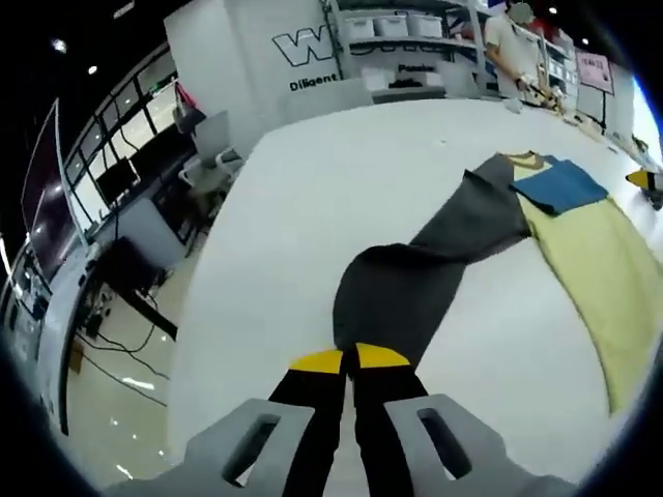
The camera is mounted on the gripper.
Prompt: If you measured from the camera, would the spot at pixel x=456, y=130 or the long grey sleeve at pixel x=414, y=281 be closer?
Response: The long grey sleeve at pixel x=414, y=281 is nearer.

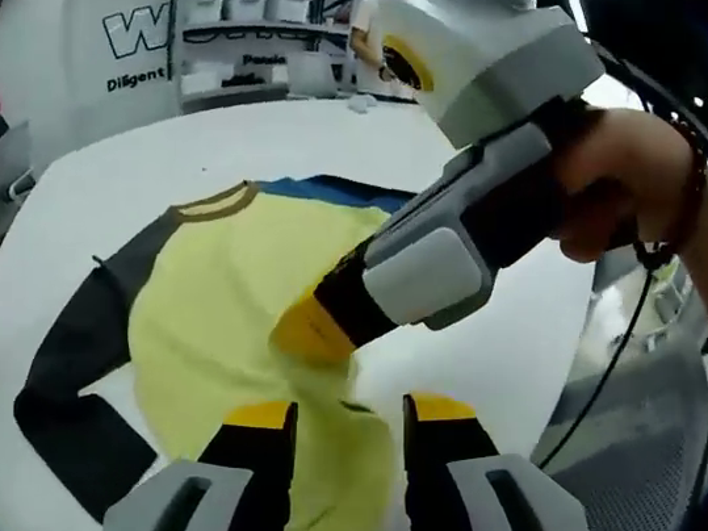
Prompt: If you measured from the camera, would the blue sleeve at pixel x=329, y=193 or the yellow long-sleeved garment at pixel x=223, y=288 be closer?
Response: The yellow long-sleeved garment is nearer.

